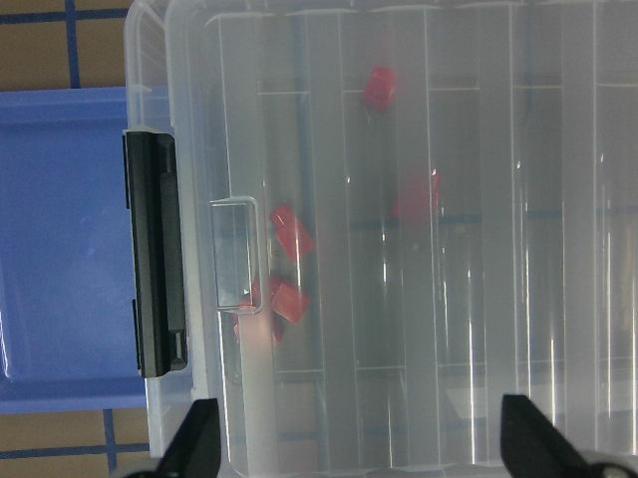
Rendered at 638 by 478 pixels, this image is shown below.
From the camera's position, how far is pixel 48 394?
0.49 metres

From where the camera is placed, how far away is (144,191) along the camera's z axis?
321 mm

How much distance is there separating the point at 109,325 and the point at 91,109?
22.9 cm

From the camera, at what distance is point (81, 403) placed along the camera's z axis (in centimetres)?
48.8

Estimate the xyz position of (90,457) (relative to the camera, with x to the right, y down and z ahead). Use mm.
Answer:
(-261, 245, 520)

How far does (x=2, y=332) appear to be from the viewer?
50.2 centimetres

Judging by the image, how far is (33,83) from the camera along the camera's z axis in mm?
482

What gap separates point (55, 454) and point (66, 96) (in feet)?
1.29

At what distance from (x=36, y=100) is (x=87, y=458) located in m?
0.39

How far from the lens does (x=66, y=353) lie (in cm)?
50.6

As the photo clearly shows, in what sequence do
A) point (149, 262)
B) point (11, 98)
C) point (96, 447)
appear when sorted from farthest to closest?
point (96, 447) > point (11, 98) > point (149, 262)

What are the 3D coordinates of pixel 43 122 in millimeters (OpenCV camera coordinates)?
(-292, -124, 484)

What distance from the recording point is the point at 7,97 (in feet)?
1.51

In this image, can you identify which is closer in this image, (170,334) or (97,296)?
(170,334)

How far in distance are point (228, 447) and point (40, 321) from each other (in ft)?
0.95

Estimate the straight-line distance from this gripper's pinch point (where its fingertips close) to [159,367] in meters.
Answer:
0.21

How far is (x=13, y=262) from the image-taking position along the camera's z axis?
497 millimetres

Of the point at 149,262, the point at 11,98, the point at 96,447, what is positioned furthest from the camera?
the point at 96,447

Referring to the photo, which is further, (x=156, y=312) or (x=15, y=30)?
(x=15, y=30)

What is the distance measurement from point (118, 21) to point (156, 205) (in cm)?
27.2

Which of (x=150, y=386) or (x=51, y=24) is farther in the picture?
(x=51, y=24)

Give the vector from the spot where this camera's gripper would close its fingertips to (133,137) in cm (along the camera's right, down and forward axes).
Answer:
(-14.2, -12.8, 15.7)

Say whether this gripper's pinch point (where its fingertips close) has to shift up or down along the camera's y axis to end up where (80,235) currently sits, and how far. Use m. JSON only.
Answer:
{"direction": "up", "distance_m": 0.063}

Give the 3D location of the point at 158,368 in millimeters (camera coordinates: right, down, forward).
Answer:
(-116, 91, 329)

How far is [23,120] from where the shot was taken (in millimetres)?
481

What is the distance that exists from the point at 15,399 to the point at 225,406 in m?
0.29
